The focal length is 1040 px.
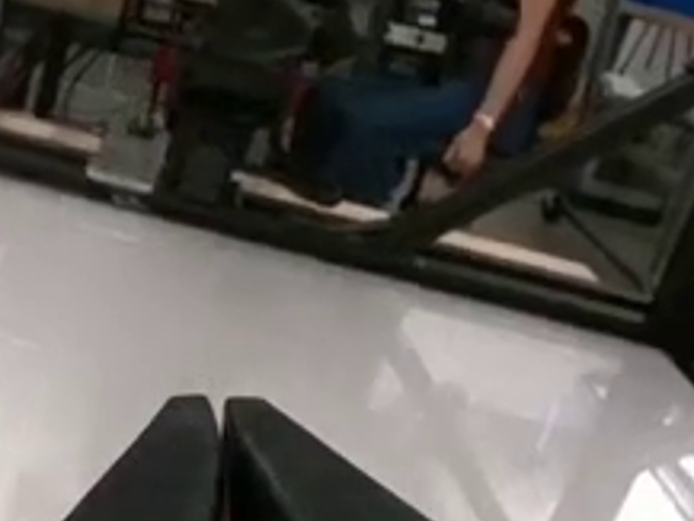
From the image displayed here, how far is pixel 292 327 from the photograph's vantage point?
2.175ft

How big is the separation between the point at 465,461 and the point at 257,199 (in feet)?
0.95

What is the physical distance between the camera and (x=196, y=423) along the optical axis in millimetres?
97

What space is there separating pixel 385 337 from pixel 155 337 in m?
0.18

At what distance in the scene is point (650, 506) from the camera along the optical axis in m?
0.58

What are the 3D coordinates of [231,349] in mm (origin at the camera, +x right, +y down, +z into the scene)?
(-68, 52, 597)

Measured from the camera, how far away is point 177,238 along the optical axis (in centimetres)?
75.7

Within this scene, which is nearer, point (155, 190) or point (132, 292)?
point (132, 292)

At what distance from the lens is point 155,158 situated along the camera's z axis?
777mm

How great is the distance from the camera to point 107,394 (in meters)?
0.49

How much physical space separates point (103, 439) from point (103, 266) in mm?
225

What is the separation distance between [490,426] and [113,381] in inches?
8.80

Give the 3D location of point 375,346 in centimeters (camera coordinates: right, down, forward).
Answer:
(1.5, 5.5, 68.1)

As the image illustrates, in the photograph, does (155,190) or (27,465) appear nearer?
(27,465)

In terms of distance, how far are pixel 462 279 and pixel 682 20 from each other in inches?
88.46

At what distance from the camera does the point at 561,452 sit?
0.61 metres

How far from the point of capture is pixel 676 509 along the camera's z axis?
0.59 meters

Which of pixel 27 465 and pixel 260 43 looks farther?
pixel 260 43

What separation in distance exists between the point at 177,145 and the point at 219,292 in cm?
13.8

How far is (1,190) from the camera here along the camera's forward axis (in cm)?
74.9

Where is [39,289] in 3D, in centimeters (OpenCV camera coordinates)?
(-18.0, 1.7, 59.0)

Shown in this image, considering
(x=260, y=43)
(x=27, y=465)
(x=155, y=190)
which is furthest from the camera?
(x=155, y=190)

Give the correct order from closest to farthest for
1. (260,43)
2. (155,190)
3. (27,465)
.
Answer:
(27,465)
(260,43)
(155,190)
